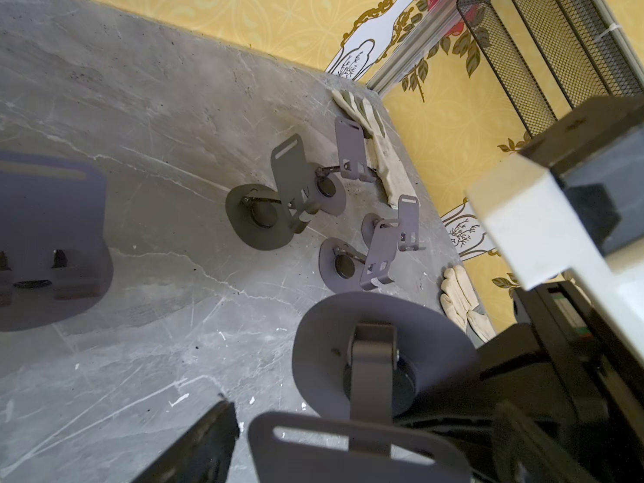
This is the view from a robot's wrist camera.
If the hand keeps moving straight where it points, how far until the fingertips are level with the dark grey metal phone stand at pixel 350,270?
[a] 0.539 m
[b] 0.296 m
[c] 0.162 m
[d] 0.984 m
[b]
The gripper needs to line up with the dark grey metal phone stand at pixel 350,270; what side-to-side move does that take?
left: 0.012 m
